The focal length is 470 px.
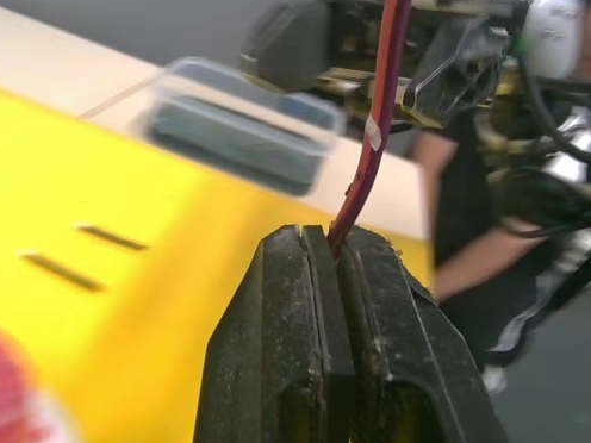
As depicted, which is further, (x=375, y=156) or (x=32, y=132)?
(x=32, y=132)

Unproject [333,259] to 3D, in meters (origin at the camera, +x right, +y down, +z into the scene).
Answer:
(0.006, 0.006, 0.075)

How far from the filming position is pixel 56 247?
1.009 feet

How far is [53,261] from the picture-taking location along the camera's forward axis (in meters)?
0.296

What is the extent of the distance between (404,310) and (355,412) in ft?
0.050

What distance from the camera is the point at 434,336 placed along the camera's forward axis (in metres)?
0.066

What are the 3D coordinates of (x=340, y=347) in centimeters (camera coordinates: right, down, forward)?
(0.6, 1.6, 6.2)

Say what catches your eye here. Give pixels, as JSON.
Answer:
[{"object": "clear plastic container", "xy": [237, 130]}]

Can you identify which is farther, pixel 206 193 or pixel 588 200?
pixel 206 193

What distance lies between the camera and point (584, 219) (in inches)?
12.74

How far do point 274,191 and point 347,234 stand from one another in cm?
38.9

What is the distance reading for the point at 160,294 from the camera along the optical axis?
0.302m

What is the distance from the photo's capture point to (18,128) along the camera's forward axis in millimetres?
403

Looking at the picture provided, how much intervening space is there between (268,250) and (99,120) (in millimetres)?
475

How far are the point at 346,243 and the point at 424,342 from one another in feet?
0.070

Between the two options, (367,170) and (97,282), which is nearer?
(367,170)

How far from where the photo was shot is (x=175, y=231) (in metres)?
0.357

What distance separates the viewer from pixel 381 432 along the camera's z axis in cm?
6.2
